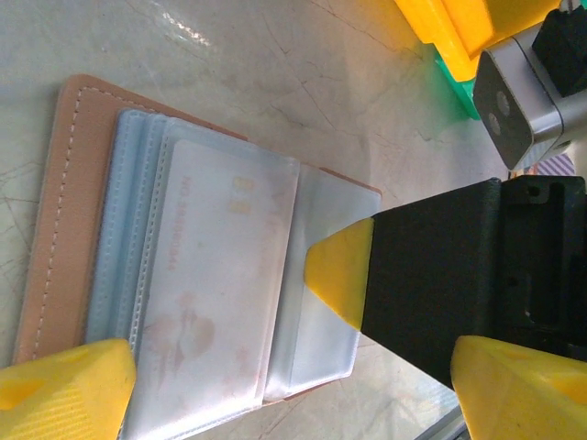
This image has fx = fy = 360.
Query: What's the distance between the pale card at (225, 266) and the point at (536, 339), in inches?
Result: 3.5 inches
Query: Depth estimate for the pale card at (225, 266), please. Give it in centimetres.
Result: 11.2 centimetres
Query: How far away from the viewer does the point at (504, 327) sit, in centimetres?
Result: 9.6 centimetres
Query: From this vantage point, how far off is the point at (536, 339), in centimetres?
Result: 9.3 centimetres
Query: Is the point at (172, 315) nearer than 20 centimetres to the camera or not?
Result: Yes
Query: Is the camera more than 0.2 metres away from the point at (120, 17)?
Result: No
